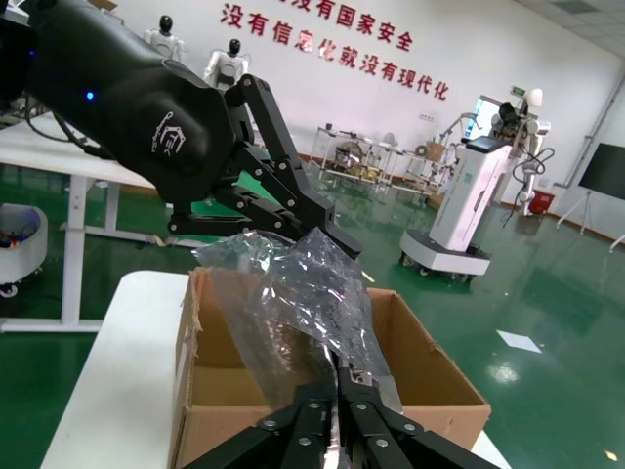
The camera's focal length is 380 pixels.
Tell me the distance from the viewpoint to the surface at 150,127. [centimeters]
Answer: roughly 22.7 cm
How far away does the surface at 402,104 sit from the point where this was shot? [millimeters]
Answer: roughly 6145 mm
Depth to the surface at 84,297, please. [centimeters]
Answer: roughly 175.5 cm
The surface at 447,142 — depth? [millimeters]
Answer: roughly 6400 mm
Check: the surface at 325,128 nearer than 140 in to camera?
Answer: no
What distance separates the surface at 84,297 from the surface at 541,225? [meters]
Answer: roughly 7.538 m
